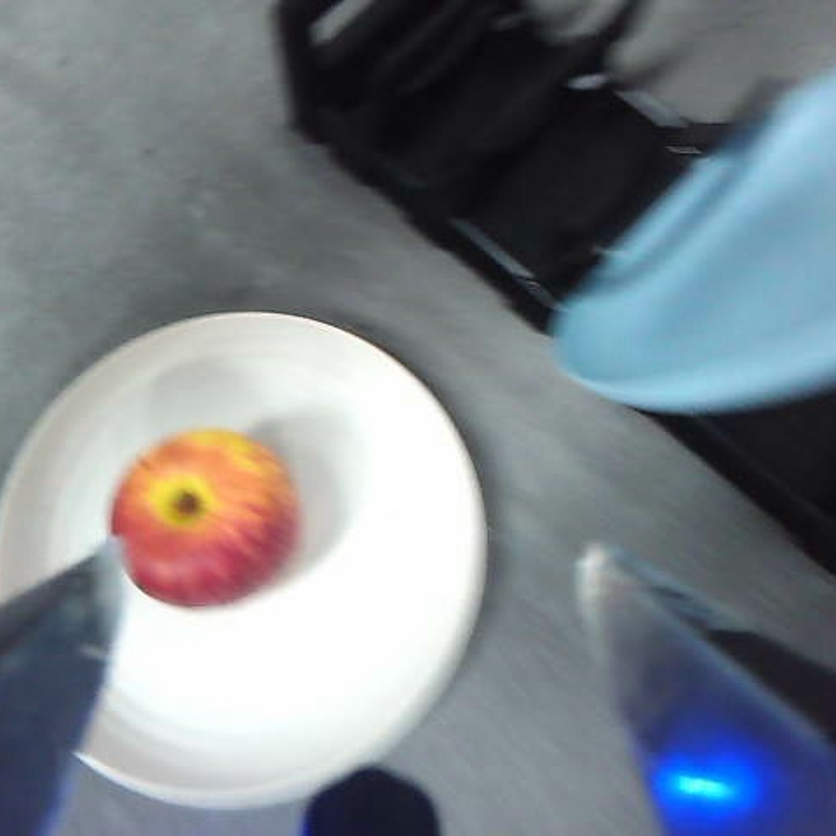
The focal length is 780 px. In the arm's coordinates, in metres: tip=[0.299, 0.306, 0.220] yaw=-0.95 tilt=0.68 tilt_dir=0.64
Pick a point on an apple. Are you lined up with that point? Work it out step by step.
Apple: at (208, 504)
Where the gripper would land if lowered straight down: (360, 627)
Offset right in the image ≈ -0.054 m
Offset up in the image ≈ 0.039 m
Image right, in the arm's axes = (cos(yaw), sin(yaw)) = (cos(-0.95), sin(-0.95)) = (0.582, -0.813)
Image up, in the arm's axes = (-sin(yaw), cos(yaw)) = (0.813, 0.582)
Move = offset right × image right + offset up × image up = -0.054 × (0.582, -0.813) + 0.039 × (0.813, 0.582) = (0.000, 0.067) m
Target = tip + move = (0.299, 0.306) + (0.000, 0.067) = (0.299, 0.373) m
Distance to move = √(0.000² + 0.067²) = 0.067 m
Lined up (within 0.02 m)? 0.067 ≥ 0.02, so no
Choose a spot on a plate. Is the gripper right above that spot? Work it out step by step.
Plate: at (242, 704)
Where the gripper would land if lowered straight down: (360, 627)
Offset right in the image ≈ -0.047 m
Offset up in the image ≈ -0.030 m
Image right, in the arm's axes = (cos(yaw), sin(yaw)) = (cos(-0.95), sin(-0.95)) = (0.582, -0.813)
Image up, in the arm's axes = (-sin(yaw), cos(yaw)) = (0.813, 0.582)
Move = offset right × image right + offset up × image up = -0.047 × (0.582, -0.813) + (-0.030) × (0.813, 0.582) = (-0.052, 0.021) m
Target = tip + move = (0.299, 0.306) + (-0.052, 0.021) = (0.247, 0.327) m
Distance to move = √((-0.052)² + 0.021²) = 0.056 m
Lined up (within 0.02 m)? 0.056 ≥ 0.02, so no
